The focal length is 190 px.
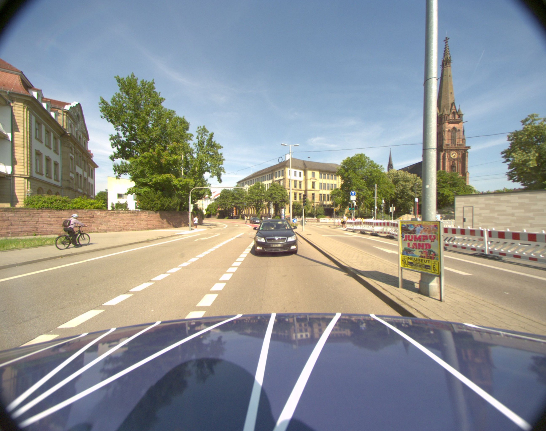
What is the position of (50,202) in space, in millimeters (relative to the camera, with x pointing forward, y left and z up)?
(15826, 18468, 1281)

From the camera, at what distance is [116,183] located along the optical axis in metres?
67.0

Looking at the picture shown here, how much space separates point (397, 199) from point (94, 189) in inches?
3448

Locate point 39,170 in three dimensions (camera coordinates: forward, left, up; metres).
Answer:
(25.42, 31.15, 6.24)

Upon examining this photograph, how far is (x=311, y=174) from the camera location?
238 feet

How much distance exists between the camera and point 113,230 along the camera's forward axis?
1943 cm

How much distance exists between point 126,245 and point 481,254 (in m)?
17.7

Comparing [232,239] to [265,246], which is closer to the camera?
[265,246]

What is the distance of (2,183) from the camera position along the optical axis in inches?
840

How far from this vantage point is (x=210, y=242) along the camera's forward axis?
42.8 feet

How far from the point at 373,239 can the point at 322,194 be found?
63.6m

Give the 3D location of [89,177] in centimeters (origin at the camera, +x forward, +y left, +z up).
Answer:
(4793, 4614, 993)

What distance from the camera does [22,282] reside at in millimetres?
5461

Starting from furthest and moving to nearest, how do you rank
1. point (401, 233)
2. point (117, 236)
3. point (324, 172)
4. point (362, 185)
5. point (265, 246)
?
1. point (324, 172)
2. point (362, 185)
3. point (117, 236)
4. point (265, 246)
5. point (401, 233)

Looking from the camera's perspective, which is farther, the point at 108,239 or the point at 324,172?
the point at 324,172

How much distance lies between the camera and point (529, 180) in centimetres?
3430

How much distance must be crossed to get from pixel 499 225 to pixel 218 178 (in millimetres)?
28200

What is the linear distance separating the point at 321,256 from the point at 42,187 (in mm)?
37090

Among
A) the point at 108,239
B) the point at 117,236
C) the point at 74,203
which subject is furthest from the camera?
the point at 74,203

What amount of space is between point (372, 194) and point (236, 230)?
1823 inches

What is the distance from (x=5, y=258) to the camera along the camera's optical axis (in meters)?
7.81

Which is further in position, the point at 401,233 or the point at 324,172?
the point at 324,172

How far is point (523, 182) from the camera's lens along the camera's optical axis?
118 ft
